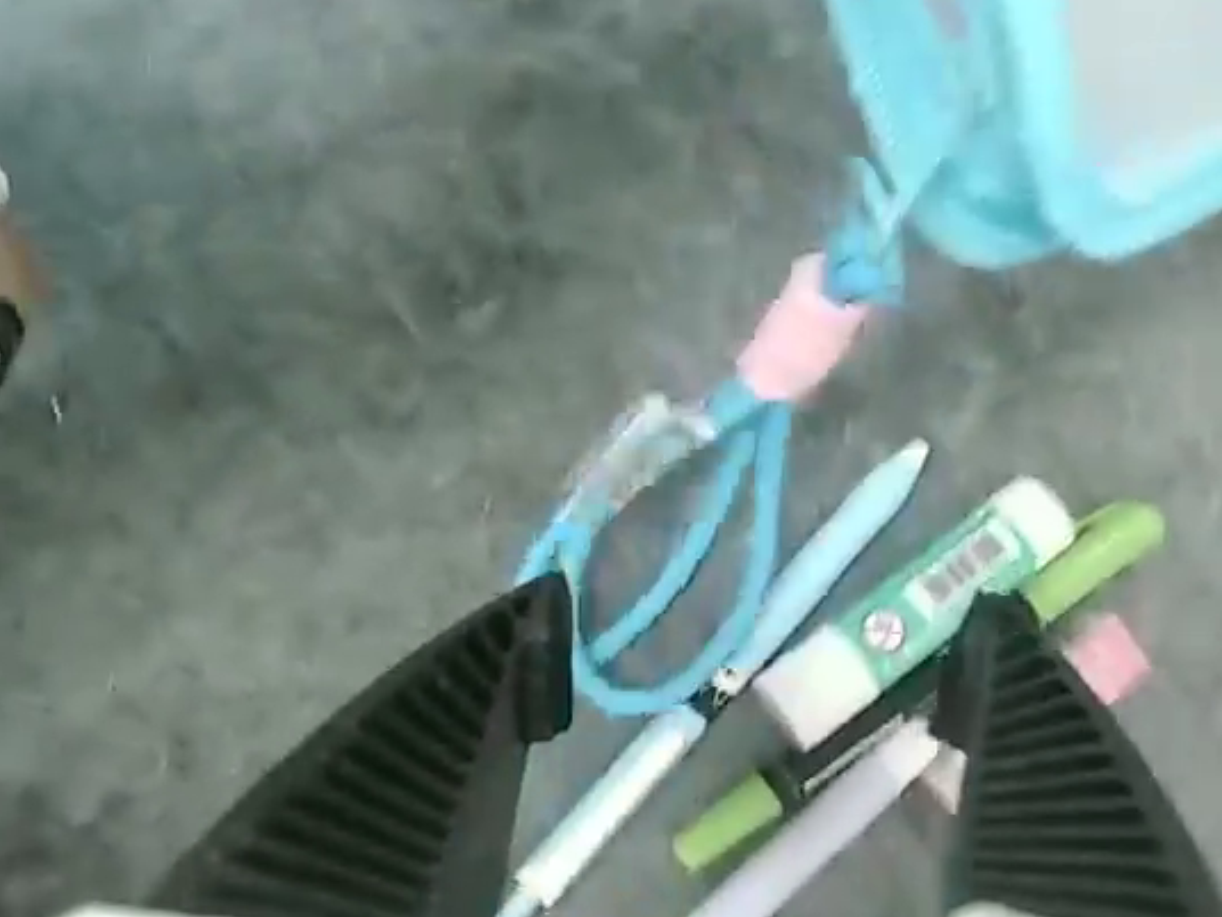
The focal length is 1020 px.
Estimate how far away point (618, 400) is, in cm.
23.2
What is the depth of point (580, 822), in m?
0.227
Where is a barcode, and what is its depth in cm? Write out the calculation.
Pixel: (972, 562)
Edges: (928, 598), (999, 540)
Size in the image = sqrt((999 - 928)**2 + (598 - 540)**2) = 92 px
Physical size ~ 2.1 cm
Depth = focal length * physical size / size in the image = 1020 * 2.1 / 92 = 23.3 cm
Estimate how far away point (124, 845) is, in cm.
21.4
